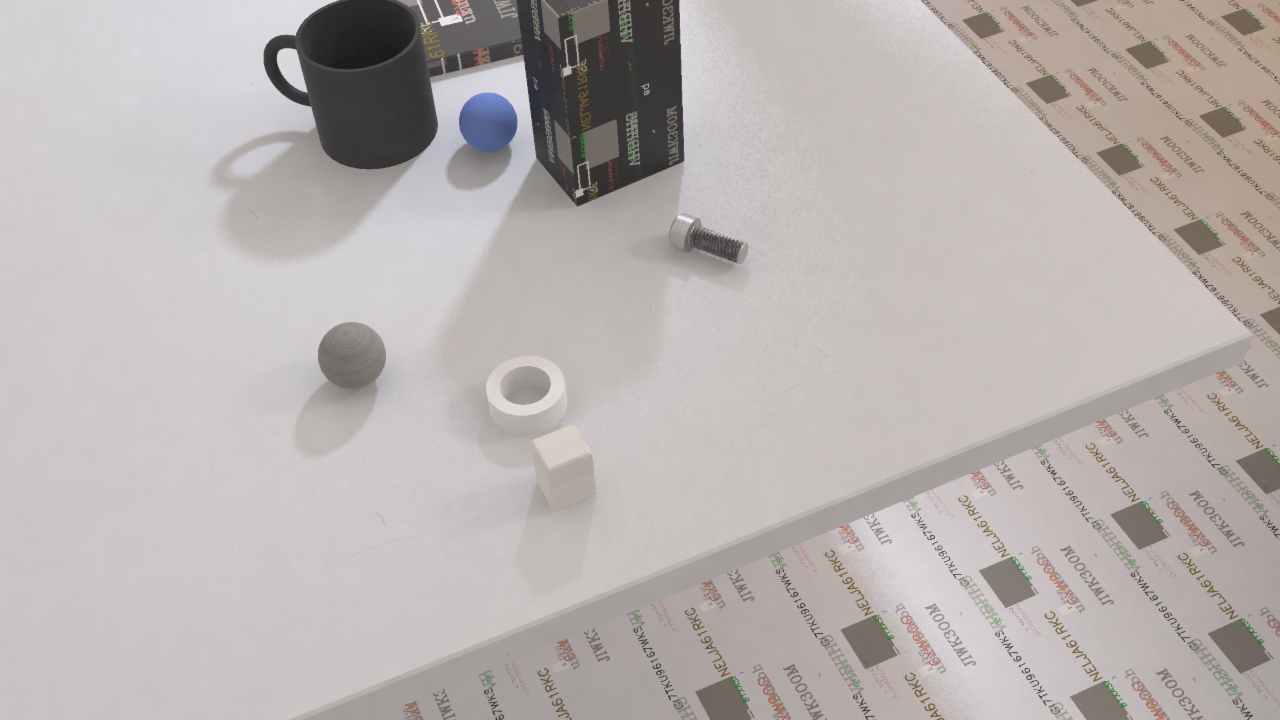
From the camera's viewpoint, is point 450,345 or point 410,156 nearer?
point 450,345

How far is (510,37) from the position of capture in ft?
4.00

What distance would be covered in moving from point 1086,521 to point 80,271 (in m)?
1.11

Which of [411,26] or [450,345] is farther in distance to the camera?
[411,26]

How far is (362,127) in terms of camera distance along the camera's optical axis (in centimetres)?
111.6

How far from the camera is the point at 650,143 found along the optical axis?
3.620ft

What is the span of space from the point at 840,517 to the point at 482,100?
1.346ft

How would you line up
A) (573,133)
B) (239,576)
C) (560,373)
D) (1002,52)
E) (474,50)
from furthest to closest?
(1002,52) > (474,50) > (573,133) > (560,373) > (239,576)

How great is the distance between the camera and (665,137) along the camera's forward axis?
110.7cm

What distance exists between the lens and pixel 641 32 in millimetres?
1031

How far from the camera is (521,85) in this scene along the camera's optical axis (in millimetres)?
1203

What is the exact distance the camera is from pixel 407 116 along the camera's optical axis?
1124 millimetres

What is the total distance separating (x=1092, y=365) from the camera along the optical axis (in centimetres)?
98.8

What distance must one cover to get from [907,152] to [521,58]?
31.4cm

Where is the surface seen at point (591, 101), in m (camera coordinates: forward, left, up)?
(1.048, 0.033, 0.174)

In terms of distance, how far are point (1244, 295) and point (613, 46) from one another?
3.930 ft

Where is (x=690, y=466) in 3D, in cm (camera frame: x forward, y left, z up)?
(94.9, -3.1, -6.5)

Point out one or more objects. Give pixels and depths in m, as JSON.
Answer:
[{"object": "ball", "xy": [351, 355], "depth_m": 0.972}]
